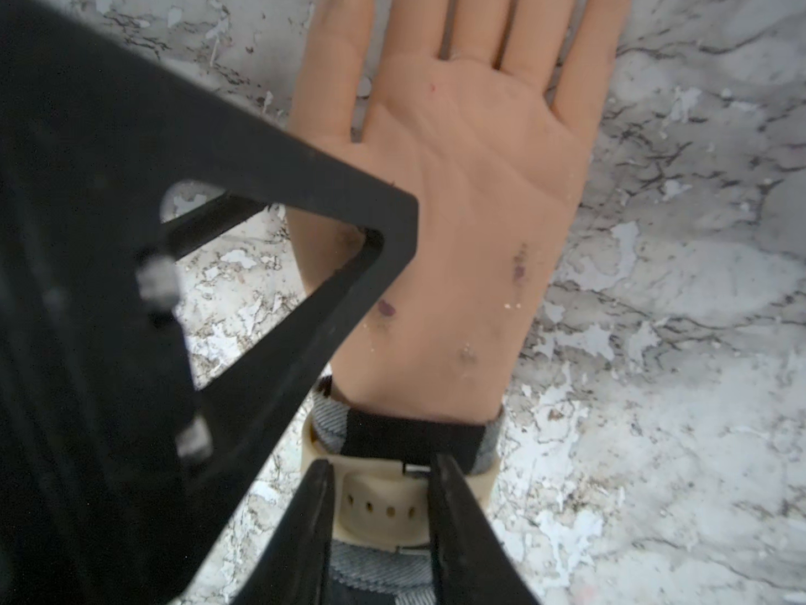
**Question:** In the camera on the hand, the watch located at (378,506) is how much up or down from the gripper center line?
**Answer:** Down 1 millimeter.

**Question:** Give the lateral move that would center the gripper on the grey cuff located at (381,567).
**Answer:** Right 2 millimeters.

**Question:** quick one: wrist camera frame, up or down for the fingers to point at the grey cuff located at (381,567)
**Answer:** Down.

